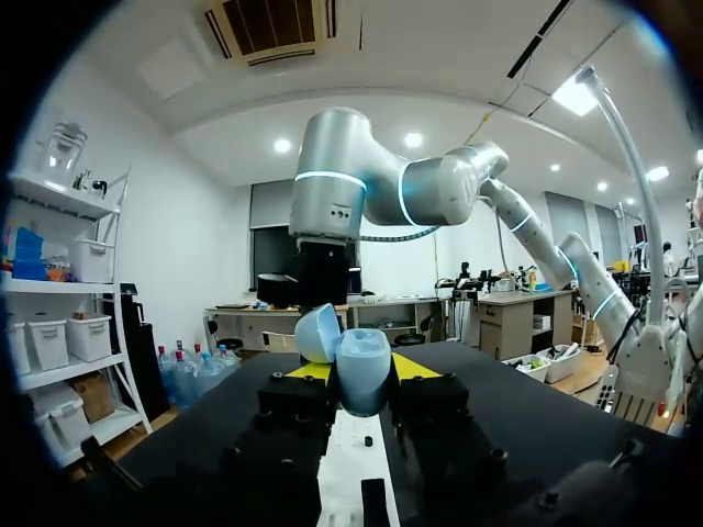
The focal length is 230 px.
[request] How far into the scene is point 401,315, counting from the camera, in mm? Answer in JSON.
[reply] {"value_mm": 2843}
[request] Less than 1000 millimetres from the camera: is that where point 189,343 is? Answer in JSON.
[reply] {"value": false}
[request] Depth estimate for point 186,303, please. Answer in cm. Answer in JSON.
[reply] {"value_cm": 187}
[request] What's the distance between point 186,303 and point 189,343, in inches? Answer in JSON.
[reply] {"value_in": 16}
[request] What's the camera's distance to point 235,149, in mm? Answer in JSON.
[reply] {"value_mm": 2020}
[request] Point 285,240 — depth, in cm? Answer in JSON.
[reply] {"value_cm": 315}
